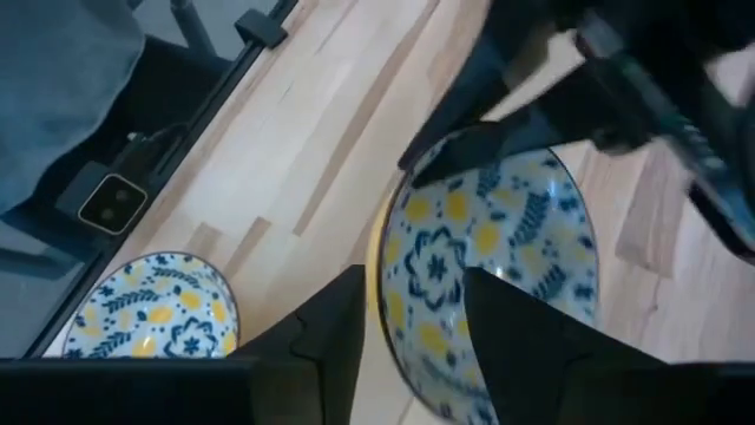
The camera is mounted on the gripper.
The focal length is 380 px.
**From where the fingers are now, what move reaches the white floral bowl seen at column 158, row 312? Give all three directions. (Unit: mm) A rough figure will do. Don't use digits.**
Left: one hundred eighty millimetres, then down: one hundred eleven millimetres, then forward: one hundred forty-four millimetres.

